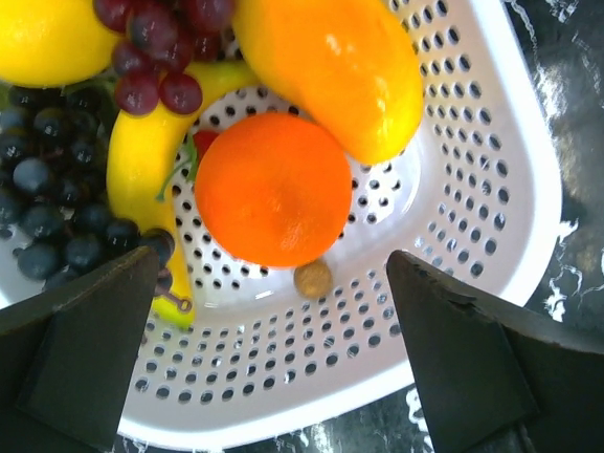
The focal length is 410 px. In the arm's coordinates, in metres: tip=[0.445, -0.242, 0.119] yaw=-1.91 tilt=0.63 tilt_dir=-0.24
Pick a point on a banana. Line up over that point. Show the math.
Banana: pixel (144, 143)
Spot straight below the gripper: (279, 226)
Offset right in the picture ≈ -0.070 m
Offset up in the picture ≈ 0.035 m
Picture right, in the arm's axes = (cos(yaw), sin(yaw)) = (cos(-1.91), sin(-1.91)) = (-0.333, -0.943)
Picture up, in the arm's axes = (-sin(yaw), cos(yaw)) = (0.943, -0.333)
Move = offset right * picture right + offset up * picture up = -0.070 * (-0.333, -0.943) + 0.035 * (0.943, -0.333) = (0.056, 0.054) m
New position = tip + move = (0.445, -0.242) + (0.056, 0.054) = (0.501, -0.188) m
Distance to move = sqrt(0.056^2 + 0.054^2) = 0.078 m
Lined up to begin with (within 0.02 m)? 0.078 >= 0.02, so no
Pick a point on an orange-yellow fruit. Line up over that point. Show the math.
Orange-yellow fruit: pixel (272, 182)
Spot straight below the gripper: (279, 226)
Offset right in the picture ≈ -0.003 m
Offset up in the picture ≈ 0.020 m
Picture right, in the arm's axes = (cos(yaw), sin(yaw)) = (cos(-1.91), sin(-1.91)) = (-0.333, -0.943)
Picture up, in the arm's axes = (-sin(yaw), cos(yaw)) = (0.943, -0.333)
Move = offset right * picture right + offset up * picture up = -0.003 * (-0.333, -0.943) + 0.020 * (0.943, -0.333) = (0.020, -0.004) m
New position = tip + move = (0.445, -0.242) + (0.020, -0.004) = (0.465, -0.246) m
Distance to move = sqrt(0.020^2 + (-0.004)^2) = 0.02040 m
Lined up to begin with (within 0.02 m)? 0.02040 >= 0.02, so no
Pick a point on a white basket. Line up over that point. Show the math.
White basket: pixel (270, 363)
Spot straight below the gripper: (279, 226)
Offset right in the picture ≈ -0.004 m
Offset up in the picture ≈ -0.082 m
Picture right, in the arm's axes = (cos(yaw), sin(yaw)) = (cos(-1.91), sin(-1.91)) = (-0.333, -0.943)
Picture up, in the arm's axes = (-sin(yaw), cos(yaw)) = (0.943, -0.333)
Move = offset right * picture right + offset up * picture up = -0.004 * (-0.333, -0.943) + (-0.082) * (0.943, -0.333) = (-0.076, 0.031) m
New position = tip + move = (0.445, -0.242) + (-0.076, 0.031) = (0.369, -0.211) m
Distance to move = sqrt((-0.076)^2 + 0.031^2) = 0.082 m
Lined up to begin with (within 0.02 m)? 0.082 >= 0.02, so no
